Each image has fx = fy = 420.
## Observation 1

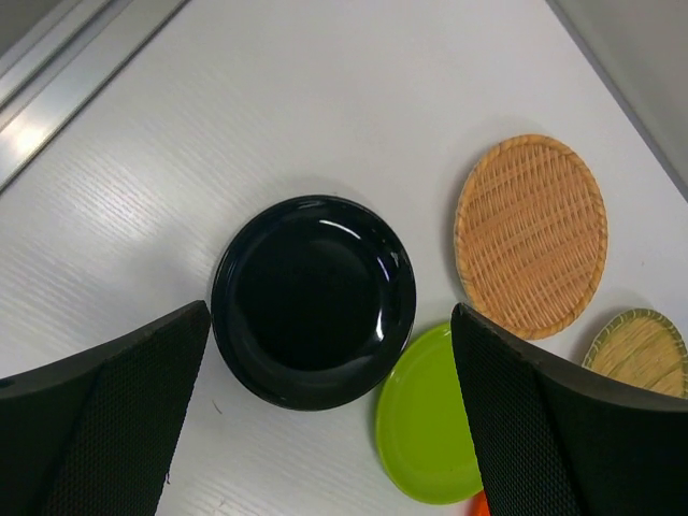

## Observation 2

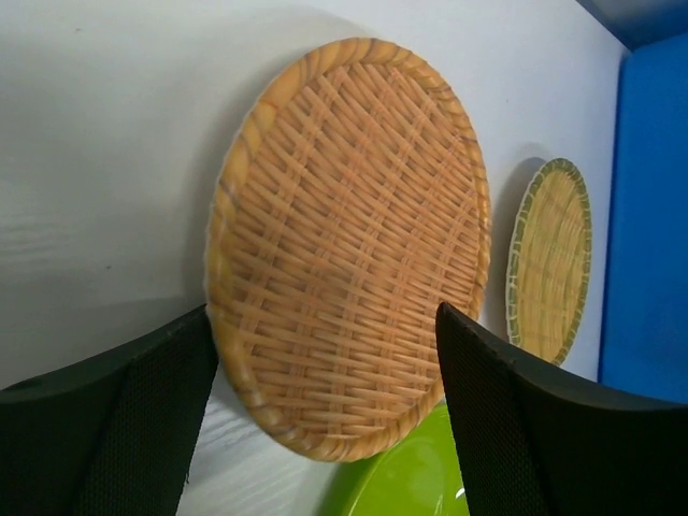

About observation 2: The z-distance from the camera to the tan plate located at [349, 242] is 17.7 cm.
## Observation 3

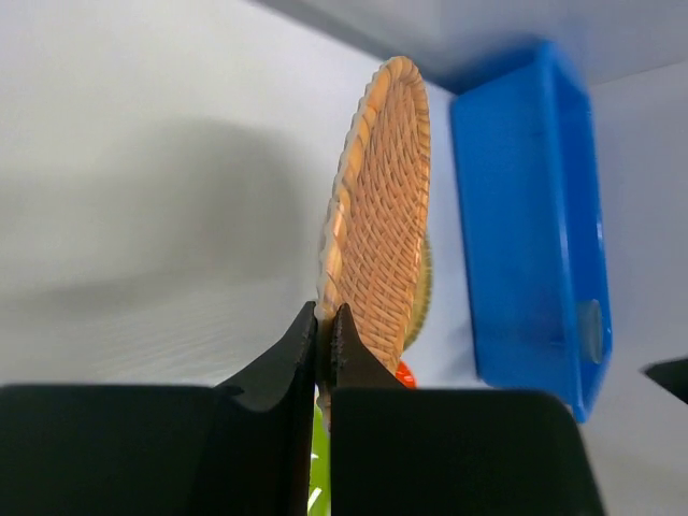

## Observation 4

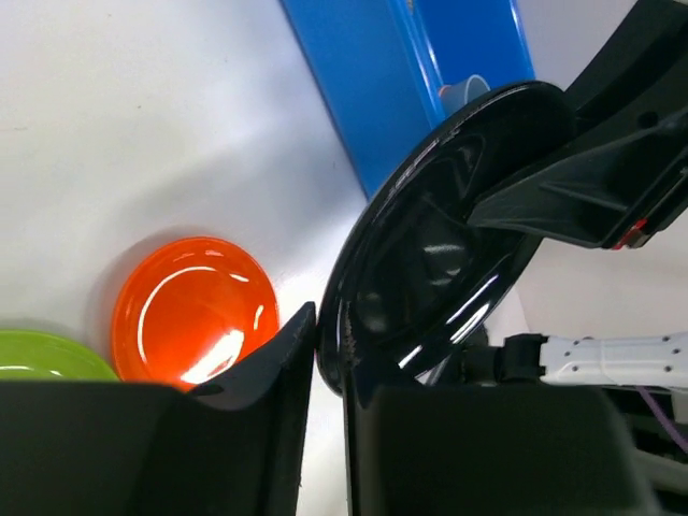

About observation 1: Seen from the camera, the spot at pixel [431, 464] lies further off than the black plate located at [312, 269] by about 4.5 cm.
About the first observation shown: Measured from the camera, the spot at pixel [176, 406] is 12.1 cm away.
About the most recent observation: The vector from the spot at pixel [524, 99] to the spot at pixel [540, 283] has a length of 80.3 cm.
